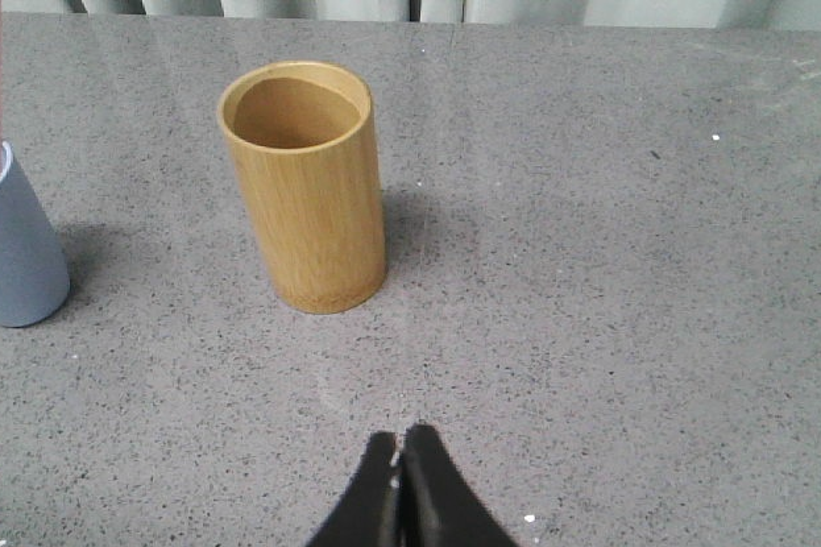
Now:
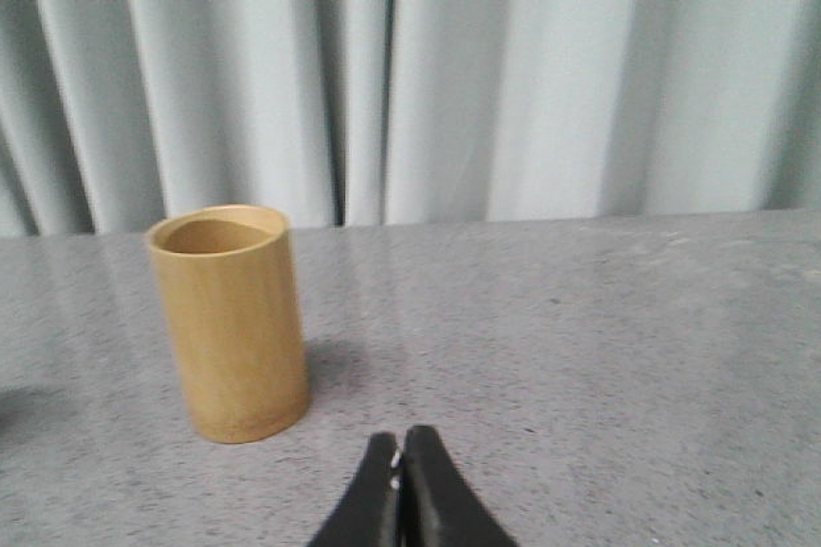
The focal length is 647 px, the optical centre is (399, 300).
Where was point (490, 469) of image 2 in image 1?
[567, 370]
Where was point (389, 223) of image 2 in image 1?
[471, 21]
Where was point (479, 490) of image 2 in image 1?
[554, 392]
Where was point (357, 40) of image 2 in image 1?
out of view
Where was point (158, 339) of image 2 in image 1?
[229, 173]
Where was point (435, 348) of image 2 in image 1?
[519, 211]
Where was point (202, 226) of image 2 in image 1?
[274, 85]
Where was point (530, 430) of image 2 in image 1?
[612, 326]
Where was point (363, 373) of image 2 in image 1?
[441, 238]
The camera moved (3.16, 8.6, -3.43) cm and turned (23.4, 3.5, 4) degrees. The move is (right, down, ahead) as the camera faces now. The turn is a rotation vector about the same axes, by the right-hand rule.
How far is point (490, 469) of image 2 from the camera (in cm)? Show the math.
Same point in image 1: (567, 370)
Lens distortion: small
Corrected for the turn = (567, 370) rotated by (-23.4, -3.5, -4) degrees = (560, 650)
Shift in y = 650 - 469 = 181 px
Pixels from centre = 650 - 300 = 350 px
Depth = (focal length · move down - pixels from centre · move ahead) / shift = (647 · 8.6 - 350 · (-3.43)) / 181 = (5564.2 - (-1200.5)) / 181 = 6764.7 / 181 = 37.4 cm
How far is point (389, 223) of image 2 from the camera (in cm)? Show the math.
Same point in image 1: (471, 21)
Lens distortion: small
Corrected for the turn = (471, 21) rotated by (-23.4, -3.5, -4) degrees = (417, 299)
Shift in y = 299 - 223 = 76 px
Pixels from centre = 299 - 300 = -1 px
Depth = (focal length · move down - pixels from centre · move ahead) / shift = (647 · 8.6 - (-1) · (-3.43)) / 76 = (5564.2 - 3.43) / 76 = 5560.77 / 76 = 73.2 cm
